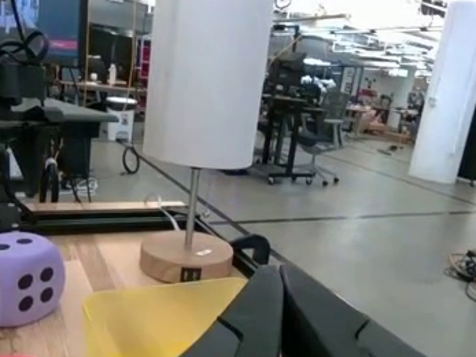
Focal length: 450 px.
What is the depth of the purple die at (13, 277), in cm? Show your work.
Physical size ~ 10.3 cm
Edge pixels: (13, 232), (13, 326)
Size in pixels = 326 - 232 = 94 px
Distance from the camera = focal length * physical size / size in pixels = 450 * 10.3 / 94 = 49.3 cm
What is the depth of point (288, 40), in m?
5.84
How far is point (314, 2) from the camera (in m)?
5.98
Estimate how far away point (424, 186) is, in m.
5.57
